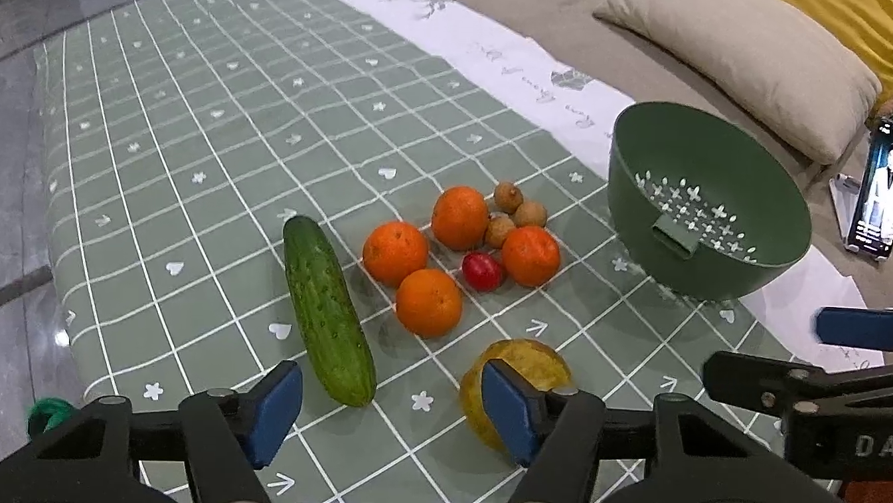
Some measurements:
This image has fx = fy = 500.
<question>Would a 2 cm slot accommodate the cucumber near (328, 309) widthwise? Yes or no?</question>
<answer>No</answer>
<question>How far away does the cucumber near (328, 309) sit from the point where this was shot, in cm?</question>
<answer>29.9 cm</answer>
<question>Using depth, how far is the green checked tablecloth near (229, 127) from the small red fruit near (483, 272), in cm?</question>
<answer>30.4 cm</answer>
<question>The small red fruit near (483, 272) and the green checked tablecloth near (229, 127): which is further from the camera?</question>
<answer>The green checked tablecloth</answer>
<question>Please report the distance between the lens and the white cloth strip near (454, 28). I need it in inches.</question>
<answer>25.3 in</answer>
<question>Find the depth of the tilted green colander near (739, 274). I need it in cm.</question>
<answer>27.8 cm</answer>
